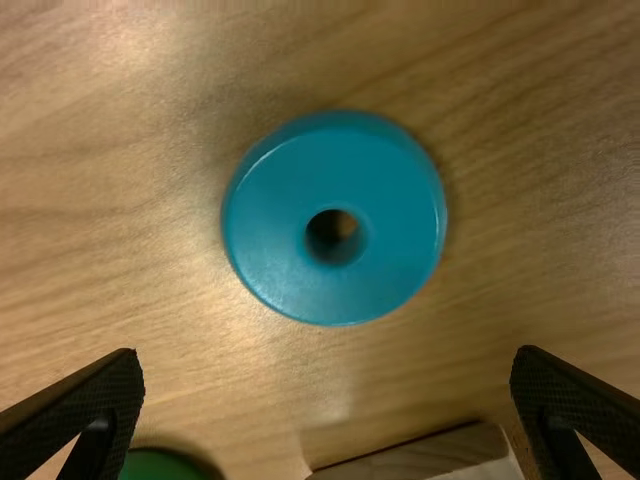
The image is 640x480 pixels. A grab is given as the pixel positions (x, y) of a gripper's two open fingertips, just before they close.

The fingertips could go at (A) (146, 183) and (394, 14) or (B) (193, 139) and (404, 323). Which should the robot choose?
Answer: B

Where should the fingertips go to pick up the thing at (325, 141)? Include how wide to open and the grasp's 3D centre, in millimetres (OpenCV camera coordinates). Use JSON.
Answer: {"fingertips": [[192, 209], [471, 219]], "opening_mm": 82, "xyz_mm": [2, -7, 115]}

